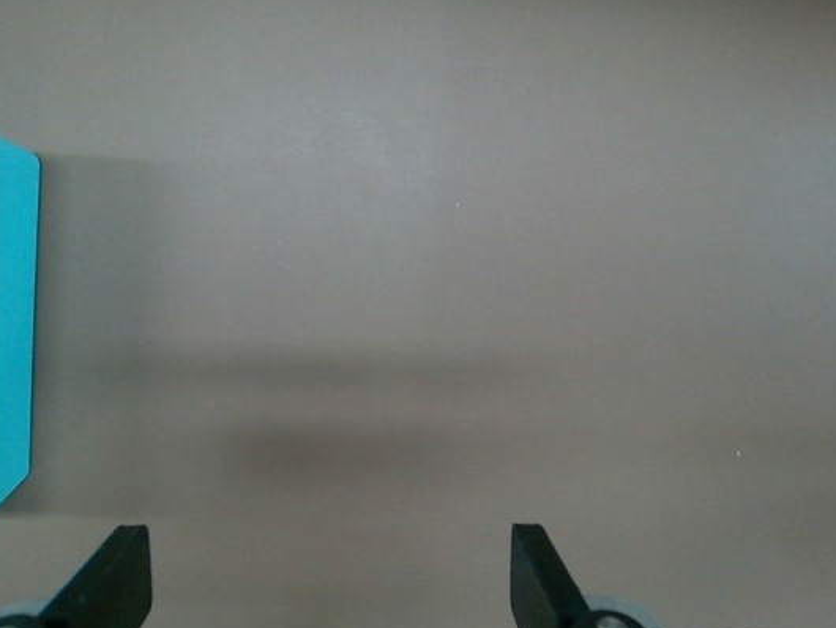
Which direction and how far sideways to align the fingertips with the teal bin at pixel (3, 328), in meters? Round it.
Roughly 0.29 m left for the teal bin at pixel (3, 328).
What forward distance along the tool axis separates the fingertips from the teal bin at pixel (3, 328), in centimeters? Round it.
33 cm forward.
